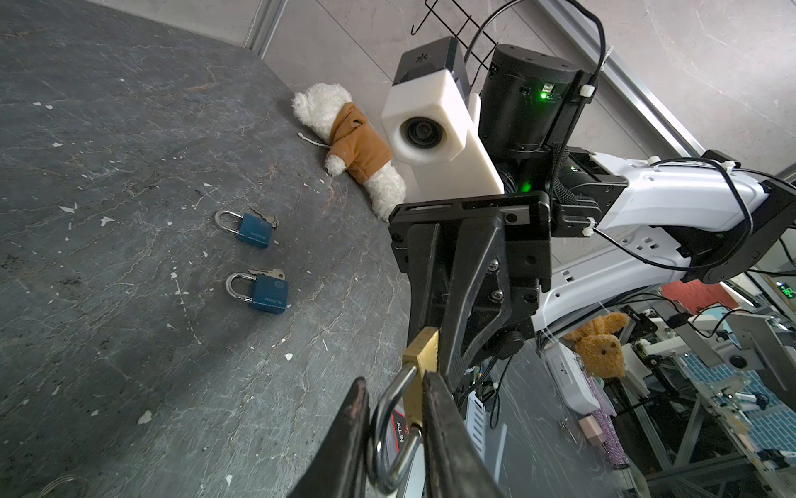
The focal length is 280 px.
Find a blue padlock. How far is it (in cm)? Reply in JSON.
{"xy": [269, 289], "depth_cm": 30.4}
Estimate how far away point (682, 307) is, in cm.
60.6
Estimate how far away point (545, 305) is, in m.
0.386
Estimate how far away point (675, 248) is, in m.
0.330
